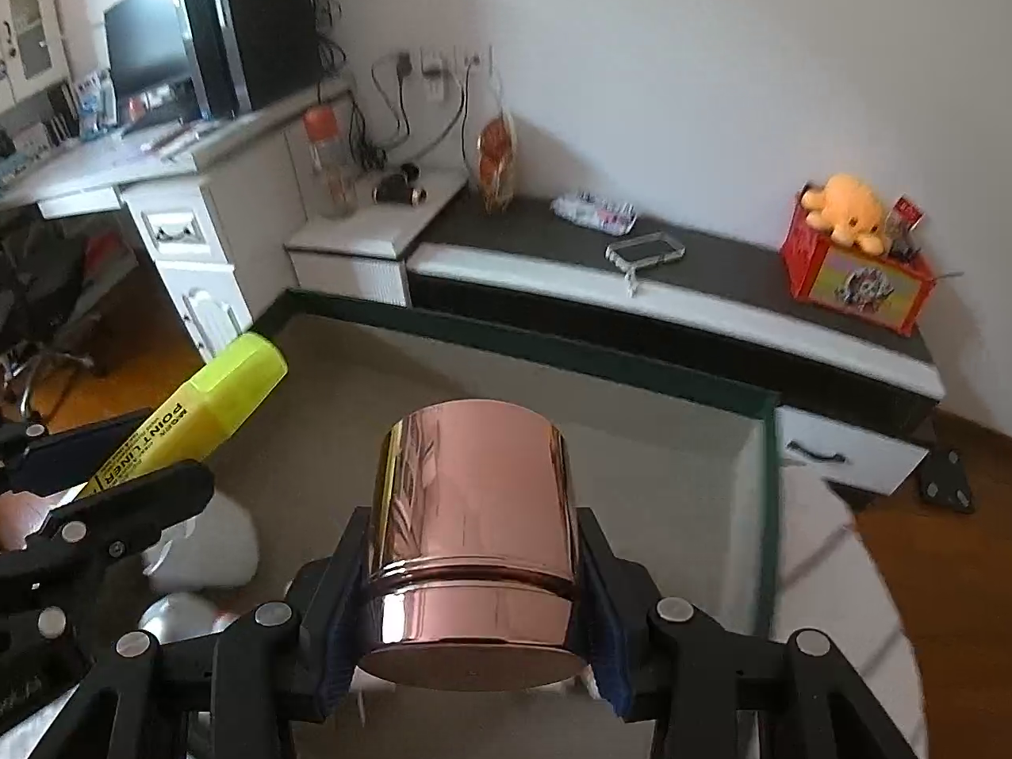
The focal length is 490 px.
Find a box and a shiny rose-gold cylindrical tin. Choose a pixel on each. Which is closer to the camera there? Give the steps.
Box: at (767, 490), depth ≈ 18.1 cm
Shiny rose-gold cylindrical tin: at (472, 553), depth ≈ 8.3 cm
Compare the depths: 8.3 < 18.1
Answer: shiny rose-gold cylindrical tin
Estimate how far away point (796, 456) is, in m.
0.887
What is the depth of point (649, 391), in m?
0.232
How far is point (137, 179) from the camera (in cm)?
79.7
